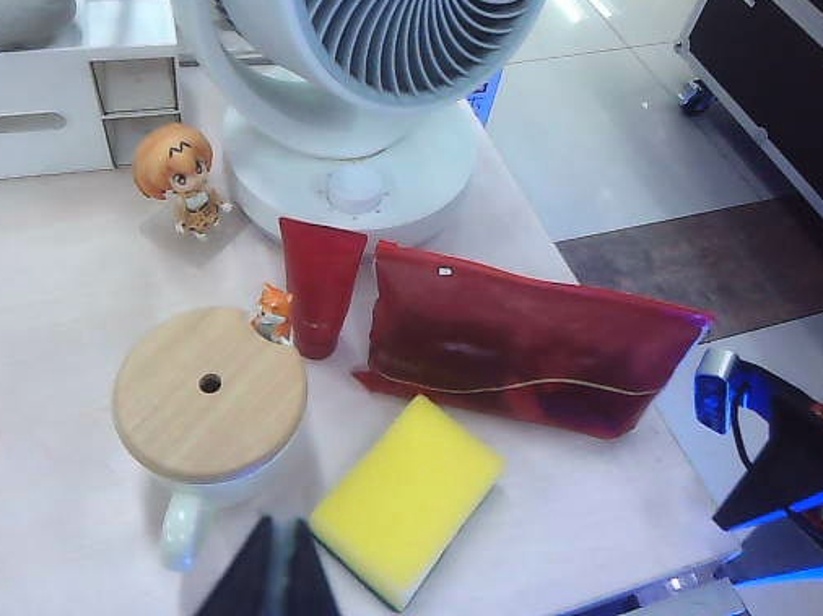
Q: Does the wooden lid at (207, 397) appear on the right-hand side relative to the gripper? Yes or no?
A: No.
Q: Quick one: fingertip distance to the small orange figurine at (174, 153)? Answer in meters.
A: Around 0.431 meters.
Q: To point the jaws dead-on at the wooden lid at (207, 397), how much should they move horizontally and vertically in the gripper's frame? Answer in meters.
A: 0.072 meters to the left, 0.194 meters down.
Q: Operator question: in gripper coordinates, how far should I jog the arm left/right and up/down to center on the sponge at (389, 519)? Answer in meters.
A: 0.027 meters to the right, 0.266 meters down.
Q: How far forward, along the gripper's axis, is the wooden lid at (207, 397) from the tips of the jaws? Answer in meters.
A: Around 0.240 meters.
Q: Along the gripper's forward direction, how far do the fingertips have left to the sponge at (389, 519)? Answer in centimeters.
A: Around 22.0 centimeters.
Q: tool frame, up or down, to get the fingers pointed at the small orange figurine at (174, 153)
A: Down.
